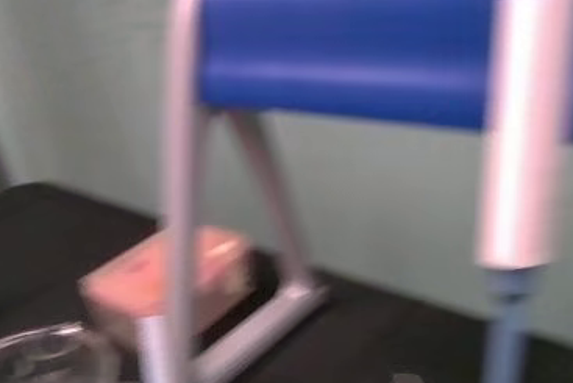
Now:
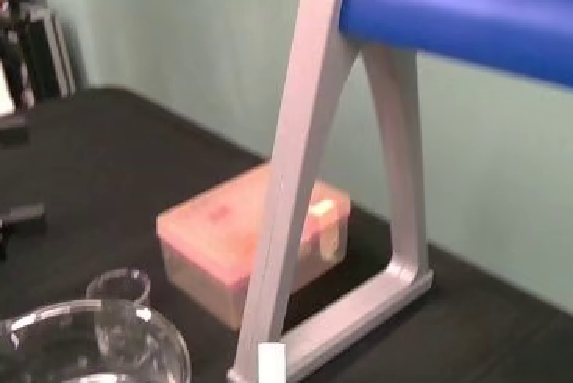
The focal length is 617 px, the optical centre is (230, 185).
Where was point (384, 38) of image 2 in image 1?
[231, 103]
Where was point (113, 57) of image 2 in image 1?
[35, 157]
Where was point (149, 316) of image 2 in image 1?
[82, 333]
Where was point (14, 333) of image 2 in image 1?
out of view
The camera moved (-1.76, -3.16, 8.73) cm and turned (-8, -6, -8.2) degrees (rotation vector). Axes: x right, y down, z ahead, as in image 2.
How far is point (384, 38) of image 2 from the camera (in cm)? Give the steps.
In image 1: (231, 103)
Lens distortion: small
Without the rotation = (231, 103) rotated by (8, 6, 8.2) degrees = (315, 18)
Shift in x = 315 - 384 = -69 px
Pixels from centre = 315 - 230 = 85 px
Depth = (focal length * move right - pixels from centre * move ahead) / shift = (617 * (-1.76) - 85 * 8.73) / (-69) = (-1085.92 - 742.05) / (-69) = -1827.97 / (-69) = 26.5 cm
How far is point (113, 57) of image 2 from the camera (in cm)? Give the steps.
In image 1: (35, 157)
Lens distortion: small
Without the rotation = (35, 157) rotated by (8, 6, 8.2) degrees = (113, 49)
Shift in y = 49 - 57 = -8 px, too small to triangulate
Estimated depth ≈ 147.4 cm
